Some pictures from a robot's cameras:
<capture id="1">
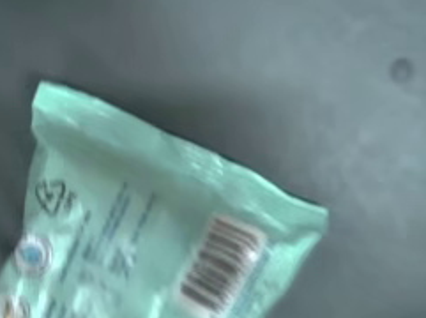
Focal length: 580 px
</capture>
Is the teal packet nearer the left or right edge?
Left.

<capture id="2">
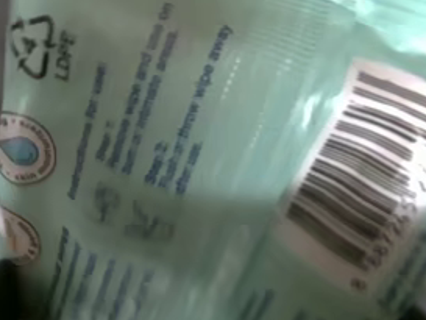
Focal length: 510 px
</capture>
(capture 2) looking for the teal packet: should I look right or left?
Right.

